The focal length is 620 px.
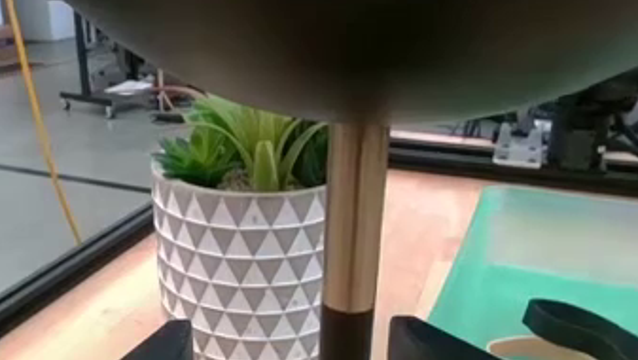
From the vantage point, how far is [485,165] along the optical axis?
0.81 m

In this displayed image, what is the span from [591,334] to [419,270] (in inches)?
7.38

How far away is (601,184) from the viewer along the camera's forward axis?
769 mm

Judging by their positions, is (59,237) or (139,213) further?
(59,237)

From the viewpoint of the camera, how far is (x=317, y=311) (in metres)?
0.37

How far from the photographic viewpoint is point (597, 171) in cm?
76.7

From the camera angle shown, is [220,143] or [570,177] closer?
[220,143]

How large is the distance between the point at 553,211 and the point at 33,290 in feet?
1.41

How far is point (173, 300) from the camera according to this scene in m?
0.38

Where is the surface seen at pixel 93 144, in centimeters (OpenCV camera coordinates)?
(-133.2, -20.9, 349.9)

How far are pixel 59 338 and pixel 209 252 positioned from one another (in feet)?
0.55

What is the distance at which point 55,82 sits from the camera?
15.429 ft

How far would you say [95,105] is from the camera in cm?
440.5

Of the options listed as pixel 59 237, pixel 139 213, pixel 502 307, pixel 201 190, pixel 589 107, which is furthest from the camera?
pixel 59 237

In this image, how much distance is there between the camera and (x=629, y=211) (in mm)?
518

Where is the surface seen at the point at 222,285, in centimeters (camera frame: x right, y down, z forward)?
(-5.7, 6.2, 35.3)

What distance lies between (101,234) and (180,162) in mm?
242

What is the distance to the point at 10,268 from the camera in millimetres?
2093

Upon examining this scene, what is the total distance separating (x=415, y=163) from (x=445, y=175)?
0.173ft

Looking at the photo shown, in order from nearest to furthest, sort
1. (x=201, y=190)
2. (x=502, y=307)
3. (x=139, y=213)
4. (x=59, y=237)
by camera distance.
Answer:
(x=201, y=190) < (x=502, y=307) < (x=139, y=213) < (x=59, y=237)

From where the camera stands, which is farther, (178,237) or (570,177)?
(570,177)

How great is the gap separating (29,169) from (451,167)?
280.5 cm

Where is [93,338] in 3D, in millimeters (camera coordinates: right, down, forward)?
(-167, 117, 429)
